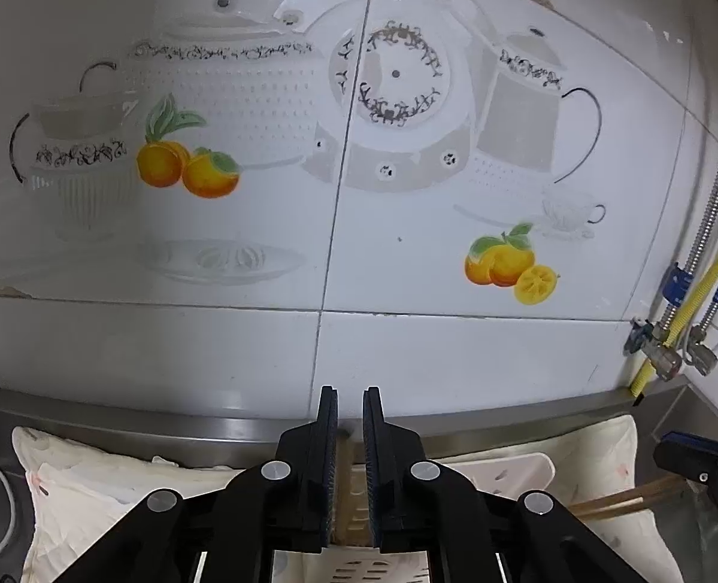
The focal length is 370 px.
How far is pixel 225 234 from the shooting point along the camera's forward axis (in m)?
0.22

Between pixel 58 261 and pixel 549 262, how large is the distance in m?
0.38

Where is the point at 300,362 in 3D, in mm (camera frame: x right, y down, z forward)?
(-45, 54, 279)

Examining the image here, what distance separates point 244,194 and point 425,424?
0.25 m

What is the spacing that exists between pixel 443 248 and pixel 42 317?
0.32 meters

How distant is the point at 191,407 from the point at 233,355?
0.07 meters

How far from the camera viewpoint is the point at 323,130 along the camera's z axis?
0.20m

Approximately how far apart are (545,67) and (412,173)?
13.0 centimetres

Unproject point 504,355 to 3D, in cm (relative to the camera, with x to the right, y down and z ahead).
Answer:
(13.5, 5.9, 32.1)

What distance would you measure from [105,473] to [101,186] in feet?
0.76

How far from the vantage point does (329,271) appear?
0.25m

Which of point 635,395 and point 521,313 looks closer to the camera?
point 521,313

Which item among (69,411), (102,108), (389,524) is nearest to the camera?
(389,524)

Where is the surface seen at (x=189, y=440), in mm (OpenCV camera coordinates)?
(-138, 121, 261)

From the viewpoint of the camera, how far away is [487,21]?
180 mm

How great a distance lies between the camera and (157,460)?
0.816ft

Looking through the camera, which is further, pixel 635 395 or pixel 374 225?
pixel 635 395

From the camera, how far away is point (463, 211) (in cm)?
24.3

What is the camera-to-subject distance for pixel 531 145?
22.8cm

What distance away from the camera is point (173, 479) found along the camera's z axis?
0.25 meters

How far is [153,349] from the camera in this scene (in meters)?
0.25

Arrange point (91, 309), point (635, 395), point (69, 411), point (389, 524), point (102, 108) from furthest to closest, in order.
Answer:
point (635, 395) > point (69, 411) > point (91, 309) > point (102, 108) > point (389, 524)
